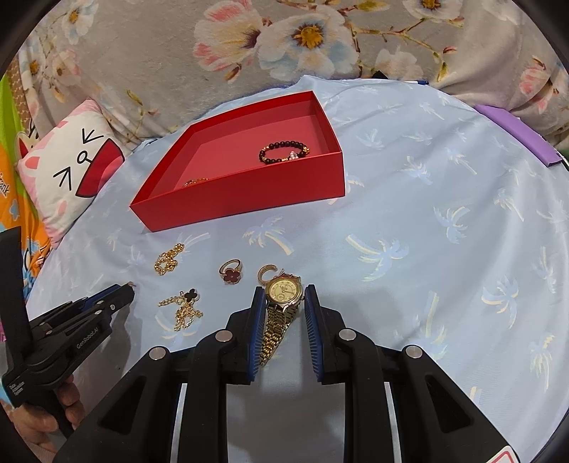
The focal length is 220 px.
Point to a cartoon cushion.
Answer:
[71, 167]

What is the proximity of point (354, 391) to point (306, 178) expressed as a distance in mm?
171

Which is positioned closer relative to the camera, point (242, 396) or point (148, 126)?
point (242, 396)

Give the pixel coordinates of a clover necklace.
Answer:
(185, 306)

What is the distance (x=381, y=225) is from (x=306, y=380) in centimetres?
13.3

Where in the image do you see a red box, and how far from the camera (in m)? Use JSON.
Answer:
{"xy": [249, 199], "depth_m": 0.210}

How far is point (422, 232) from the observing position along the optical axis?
15.9cm

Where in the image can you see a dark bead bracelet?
(282,151)

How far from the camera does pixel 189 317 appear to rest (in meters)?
0.158

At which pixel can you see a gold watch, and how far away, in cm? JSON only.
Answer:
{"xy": [282, 303], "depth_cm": 14.3}

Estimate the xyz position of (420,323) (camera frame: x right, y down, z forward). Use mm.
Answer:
(86, 54, 115)

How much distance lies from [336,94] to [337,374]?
435 mm

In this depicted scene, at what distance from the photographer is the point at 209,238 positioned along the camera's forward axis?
0.696 ft

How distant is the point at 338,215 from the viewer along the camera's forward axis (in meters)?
0.192

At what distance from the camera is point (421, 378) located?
0.170ft

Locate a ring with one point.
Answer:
[231, 272]

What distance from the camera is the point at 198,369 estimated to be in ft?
0.192

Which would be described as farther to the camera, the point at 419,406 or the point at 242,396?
the point at 242,396

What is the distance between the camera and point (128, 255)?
0.753ft

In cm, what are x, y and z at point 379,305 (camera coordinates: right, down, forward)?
(6.2, 4.4, 13.2)

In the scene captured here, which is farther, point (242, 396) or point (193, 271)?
point (193, 271)

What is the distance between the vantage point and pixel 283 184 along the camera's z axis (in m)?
0.195

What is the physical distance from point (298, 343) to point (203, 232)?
151 millimetres
